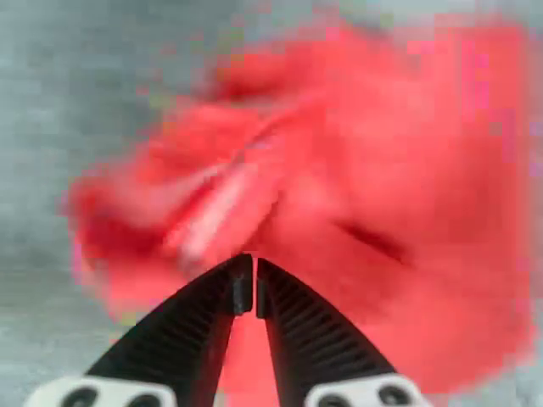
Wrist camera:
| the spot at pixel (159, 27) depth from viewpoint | 13 cm |
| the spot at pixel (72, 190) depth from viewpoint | 16 cm |
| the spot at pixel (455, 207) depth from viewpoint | 16 cm |
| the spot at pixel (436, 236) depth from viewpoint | 16 cm |
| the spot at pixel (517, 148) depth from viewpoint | 14 cm |
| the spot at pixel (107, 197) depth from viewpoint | 16 cm |
